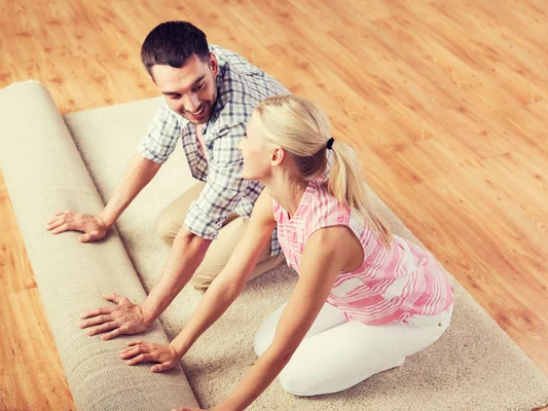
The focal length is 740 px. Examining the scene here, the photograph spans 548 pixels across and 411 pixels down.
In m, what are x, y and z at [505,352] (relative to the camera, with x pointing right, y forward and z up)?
(0.66, 2.13, -0.42)

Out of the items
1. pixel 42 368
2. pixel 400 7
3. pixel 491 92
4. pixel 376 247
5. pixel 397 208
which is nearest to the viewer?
pixel 376 247

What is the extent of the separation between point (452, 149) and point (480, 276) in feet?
2.40

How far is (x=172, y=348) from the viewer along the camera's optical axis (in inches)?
75.5

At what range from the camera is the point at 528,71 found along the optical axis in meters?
3.48

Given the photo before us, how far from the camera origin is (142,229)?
8.43ft

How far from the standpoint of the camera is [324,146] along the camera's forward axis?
1.61 metres

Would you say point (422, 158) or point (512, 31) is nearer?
point (422, 158)

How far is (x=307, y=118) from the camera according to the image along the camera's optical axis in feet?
5.21

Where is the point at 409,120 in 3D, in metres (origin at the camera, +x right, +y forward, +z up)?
(0.57, 3.14, 0.36)

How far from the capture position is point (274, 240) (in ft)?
7.45

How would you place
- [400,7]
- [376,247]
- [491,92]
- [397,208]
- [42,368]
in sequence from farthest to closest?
[400,7] > [491,92] > [397,208] > [42,368] > [376,247]

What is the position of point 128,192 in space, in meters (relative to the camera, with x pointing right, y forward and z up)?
(-0.46, 2.31, 0.04)

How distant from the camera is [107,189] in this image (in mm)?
2712

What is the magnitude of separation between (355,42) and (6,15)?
1811mm

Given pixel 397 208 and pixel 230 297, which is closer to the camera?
pixel 230 297

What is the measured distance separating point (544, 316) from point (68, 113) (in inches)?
79.9

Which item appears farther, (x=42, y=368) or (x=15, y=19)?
(x=15, y=19)

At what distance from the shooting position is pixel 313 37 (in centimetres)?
373

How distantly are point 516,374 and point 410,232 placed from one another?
65 centimetres

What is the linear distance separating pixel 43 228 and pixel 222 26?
74.1 inches

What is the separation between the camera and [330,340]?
1.95 metres

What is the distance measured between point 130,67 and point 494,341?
6.93 feet
